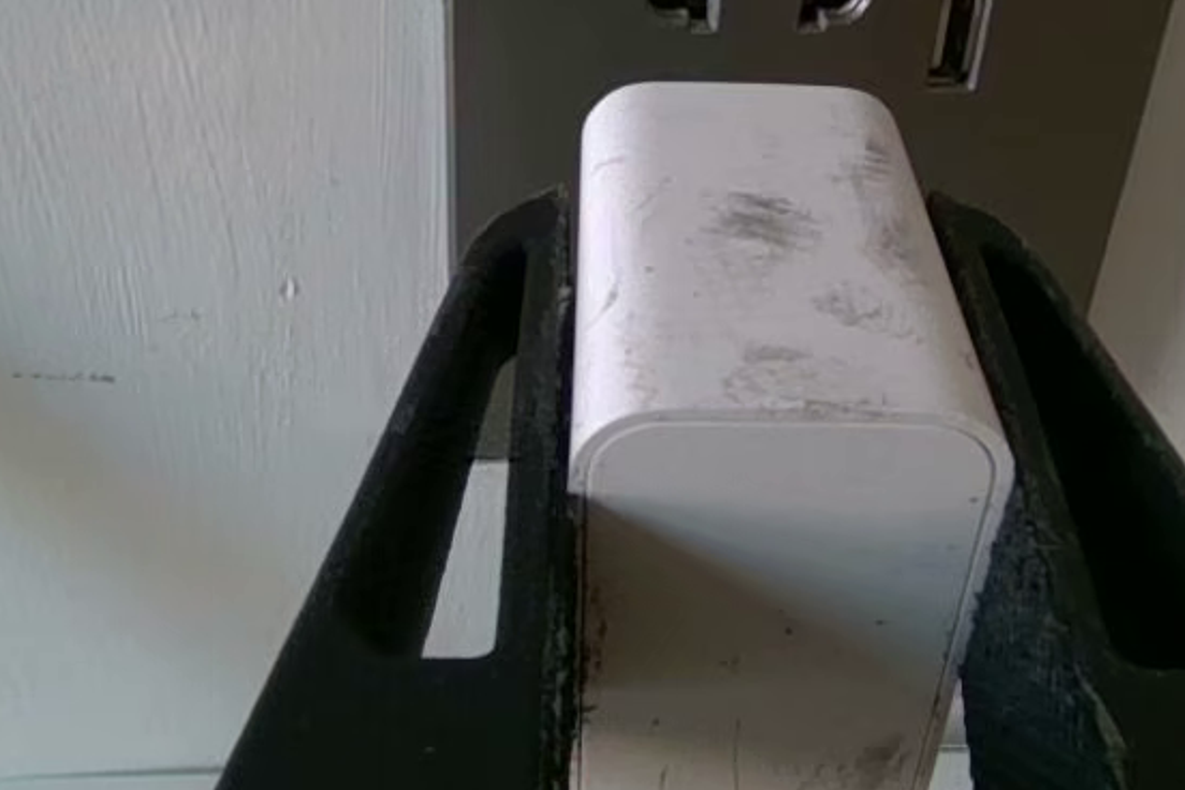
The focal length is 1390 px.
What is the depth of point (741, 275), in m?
0.10
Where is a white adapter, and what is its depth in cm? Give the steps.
Location: (791, 469)
Opposite edges: (576, 491), (1007, 491)
Size in the image = 1007 - 576 = 431 px
Real size ≈ 2.9 cm
Depth = focal length · real size / size in the image = 1390 · 2.9 / 431 = 9.4 cm
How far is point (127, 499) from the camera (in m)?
0.20
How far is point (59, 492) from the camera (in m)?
0.19
